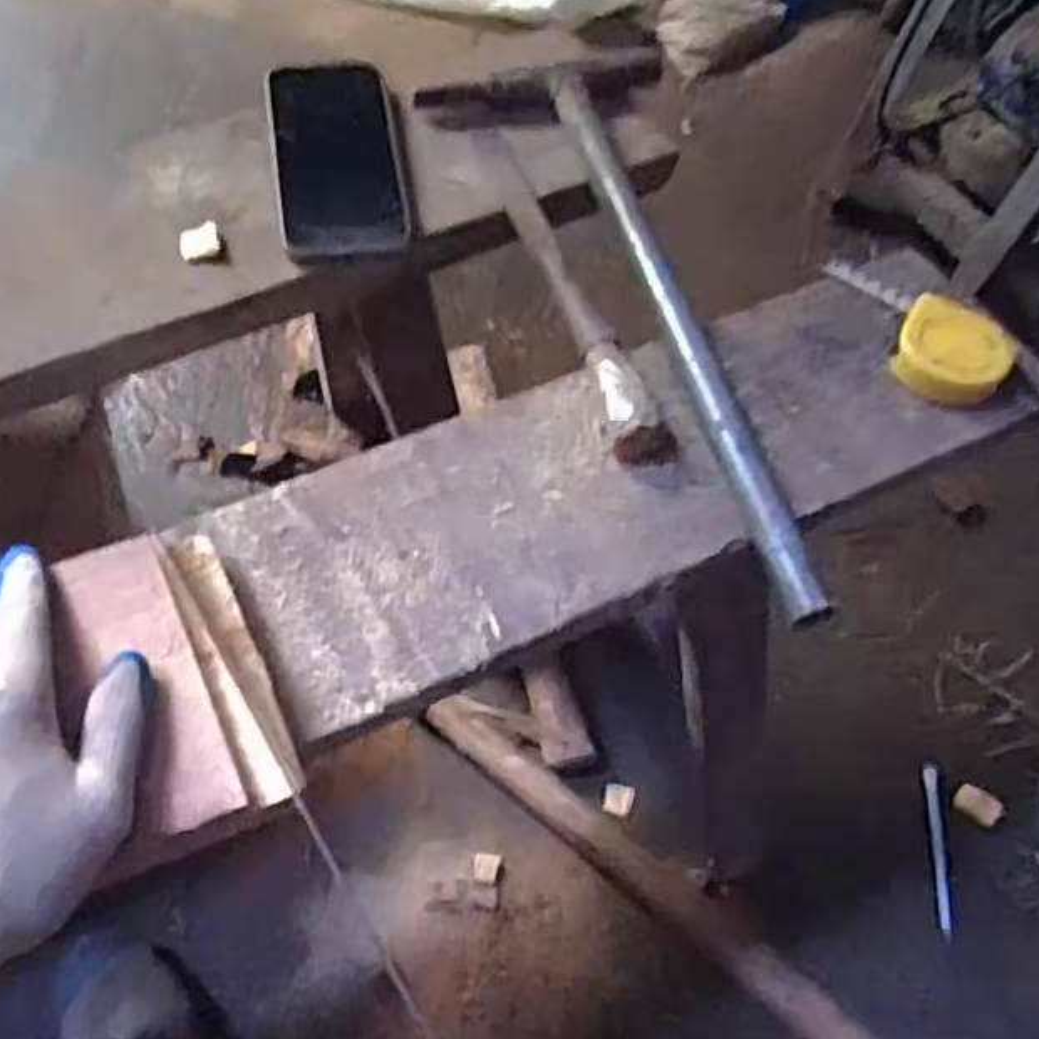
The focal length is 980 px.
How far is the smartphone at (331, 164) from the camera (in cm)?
59.4
